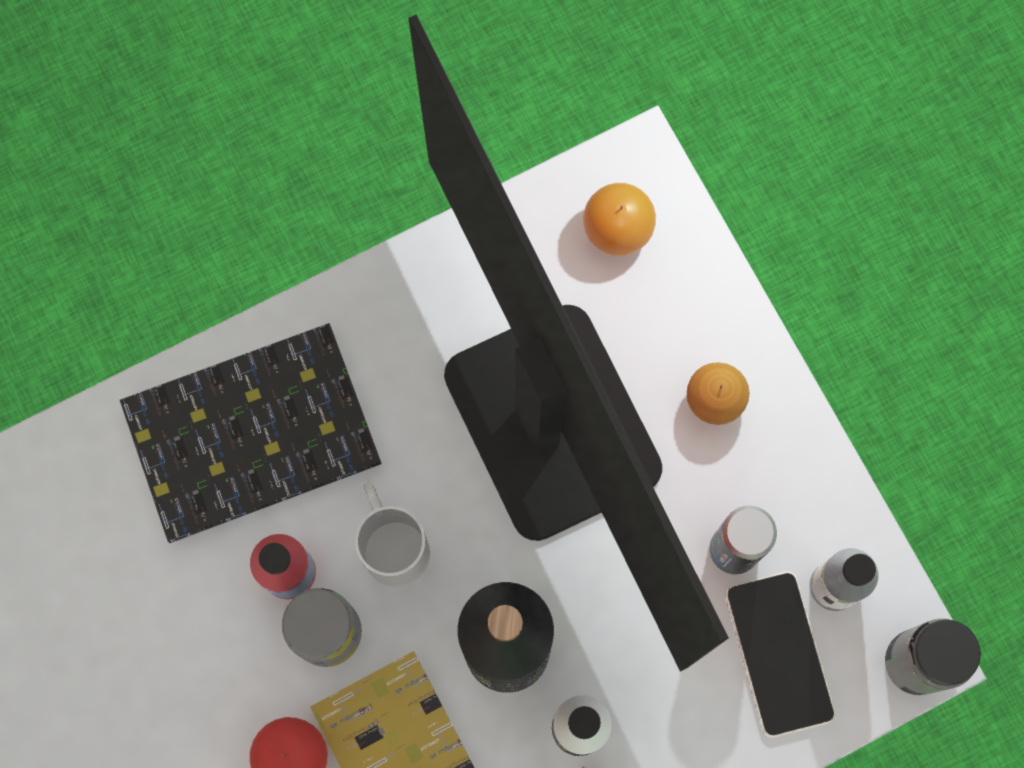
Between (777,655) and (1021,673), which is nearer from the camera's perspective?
(777,655)

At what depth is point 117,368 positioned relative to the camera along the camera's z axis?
8.462ft

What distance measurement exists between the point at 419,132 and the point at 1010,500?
1.000 metres

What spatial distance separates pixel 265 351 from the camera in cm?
192.3

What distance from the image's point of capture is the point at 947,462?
2.545 m

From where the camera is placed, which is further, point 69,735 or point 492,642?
point 69,735

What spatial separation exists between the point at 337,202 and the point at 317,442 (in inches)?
31.61

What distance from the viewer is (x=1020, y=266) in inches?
102.66

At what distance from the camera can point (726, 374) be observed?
73.58 inches

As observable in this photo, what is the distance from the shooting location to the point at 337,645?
176.4 centimetres

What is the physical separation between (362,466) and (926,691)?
618 millimetres

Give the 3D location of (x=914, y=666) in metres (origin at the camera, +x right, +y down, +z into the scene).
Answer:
(0.388, 0.272, 1.738)

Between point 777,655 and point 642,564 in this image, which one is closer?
point 642,564

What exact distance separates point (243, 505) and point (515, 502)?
0.933 feet

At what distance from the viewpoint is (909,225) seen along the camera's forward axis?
2622mm

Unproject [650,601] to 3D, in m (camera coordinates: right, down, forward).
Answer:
(0.135, 0.212, 1.756)

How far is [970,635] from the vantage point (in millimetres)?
1726
